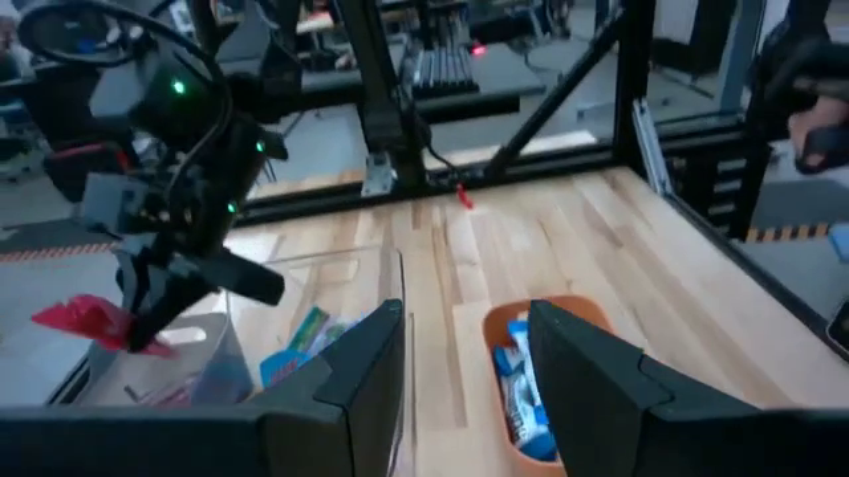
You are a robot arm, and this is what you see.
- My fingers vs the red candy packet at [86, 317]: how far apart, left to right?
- Left by 25.2 cm.
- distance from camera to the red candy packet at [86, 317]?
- Approximately 30.1 cm.
